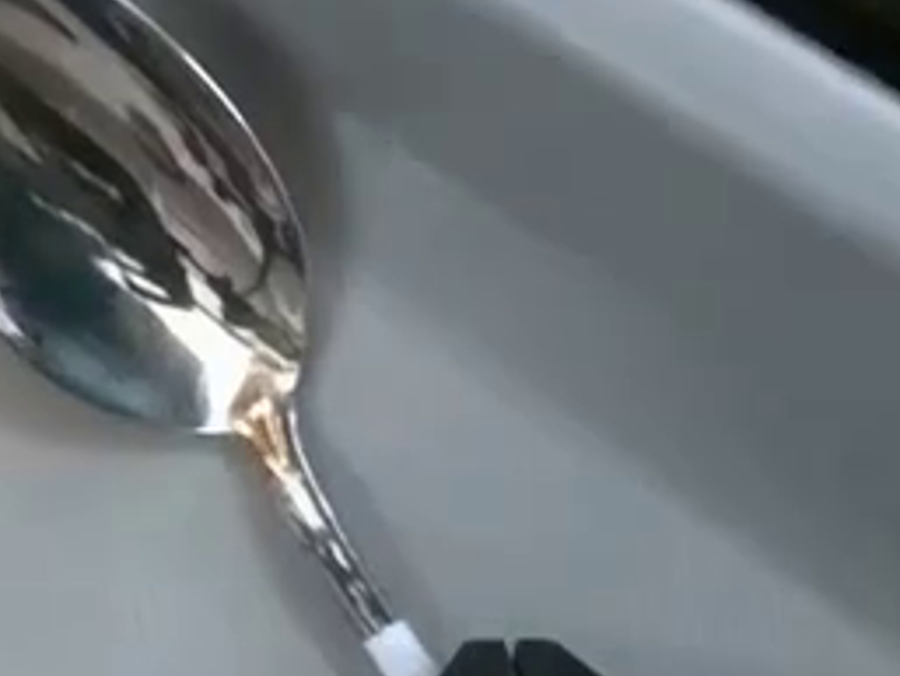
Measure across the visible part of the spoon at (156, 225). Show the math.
True size: about 3.1 cm
Edges: (34, 362), (247, 125)
Apparent size = sqrt((247 - 34)^2 + (362 - 125)^2) = 319 px
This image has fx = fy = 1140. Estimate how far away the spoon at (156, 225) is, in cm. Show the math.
Distance = focal length * true size / apparent size = 1140 * 3.1 / 319 = 11.1 cm
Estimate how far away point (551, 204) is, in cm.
10.0
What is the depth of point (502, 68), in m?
0.092
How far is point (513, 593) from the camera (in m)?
0.112
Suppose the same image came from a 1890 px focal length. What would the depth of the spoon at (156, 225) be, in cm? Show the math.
Distance = focal length * true size / apparent size = 1890 * 3.1 / 319 = 18.4 cm
